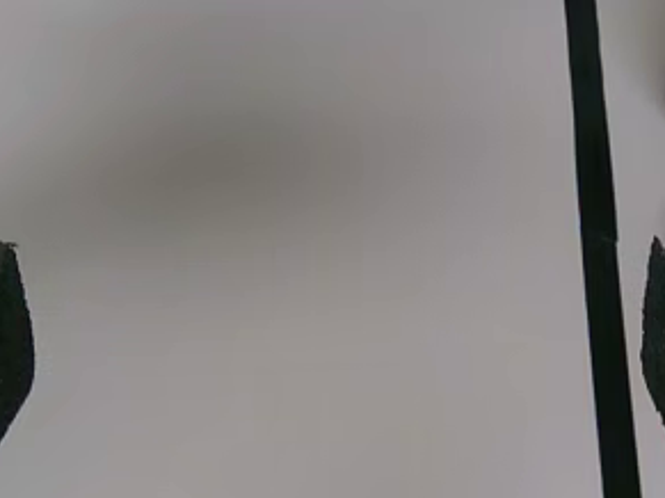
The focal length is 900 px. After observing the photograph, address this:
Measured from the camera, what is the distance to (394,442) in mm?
435

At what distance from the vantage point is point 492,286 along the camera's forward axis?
0.46 metres

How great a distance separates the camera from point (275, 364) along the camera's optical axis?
1.485ft

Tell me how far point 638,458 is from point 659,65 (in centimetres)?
22.7

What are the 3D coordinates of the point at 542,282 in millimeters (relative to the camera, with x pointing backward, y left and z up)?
(-460, -109, -17)

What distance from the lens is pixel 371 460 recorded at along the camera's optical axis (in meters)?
0.43

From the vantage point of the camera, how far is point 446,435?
434mm

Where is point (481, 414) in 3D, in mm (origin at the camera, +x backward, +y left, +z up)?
(-437, -73, -80)

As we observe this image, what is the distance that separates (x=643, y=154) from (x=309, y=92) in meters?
0.19

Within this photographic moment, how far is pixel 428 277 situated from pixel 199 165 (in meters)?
0.14

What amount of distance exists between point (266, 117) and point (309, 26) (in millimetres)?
66

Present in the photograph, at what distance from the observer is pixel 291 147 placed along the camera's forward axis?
498 mm

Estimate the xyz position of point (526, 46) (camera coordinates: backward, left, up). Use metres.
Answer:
(-0.515, -0.114, 0.119)

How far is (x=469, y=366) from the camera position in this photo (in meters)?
0.45

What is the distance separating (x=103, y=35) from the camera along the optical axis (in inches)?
21.00

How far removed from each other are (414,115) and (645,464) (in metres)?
0.22

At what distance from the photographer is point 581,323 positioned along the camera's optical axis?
1.477 ft

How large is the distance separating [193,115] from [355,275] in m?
0.13
